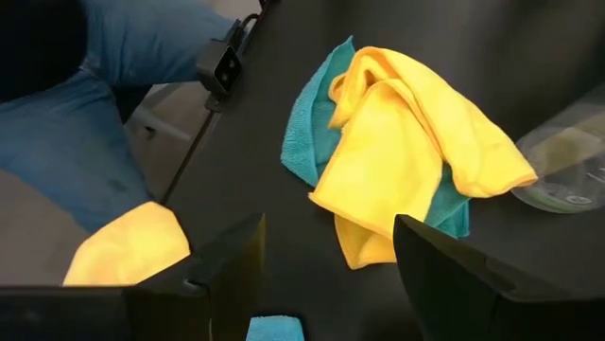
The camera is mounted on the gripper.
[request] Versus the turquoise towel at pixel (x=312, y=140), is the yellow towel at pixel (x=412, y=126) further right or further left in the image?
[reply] right
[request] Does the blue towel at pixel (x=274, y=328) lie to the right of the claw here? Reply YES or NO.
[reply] NO
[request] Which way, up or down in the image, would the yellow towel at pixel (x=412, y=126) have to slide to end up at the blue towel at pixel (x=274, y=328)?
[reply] down
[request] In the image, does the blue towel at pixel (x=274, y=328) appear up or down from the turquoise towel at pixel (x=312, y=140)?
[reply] down
